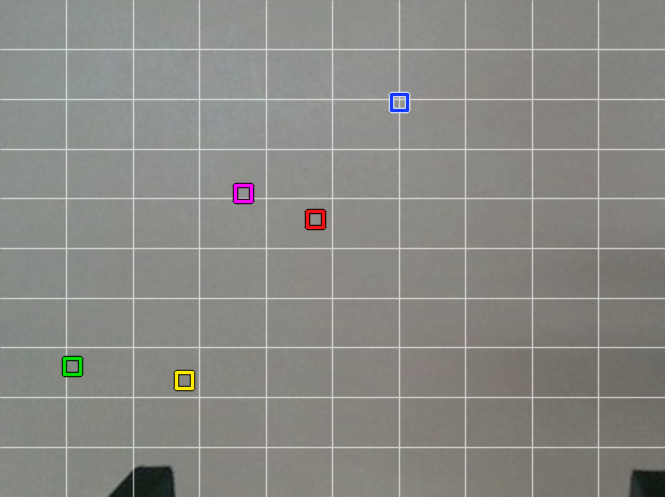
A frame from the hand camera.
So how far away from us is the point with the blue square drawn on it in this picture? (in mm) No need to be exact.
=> roughly 618 mm
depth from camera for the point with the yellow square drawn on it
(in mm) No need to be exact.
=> roughly 673 mm
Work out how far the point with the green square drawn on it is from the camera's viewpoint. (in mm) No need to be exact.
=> roughly 687 mm
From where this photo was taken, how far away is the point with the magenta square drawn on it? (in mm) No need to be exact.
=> roughly 647 mm
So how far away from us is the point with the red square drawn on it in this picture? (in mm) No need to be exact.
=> roughly 640 mm
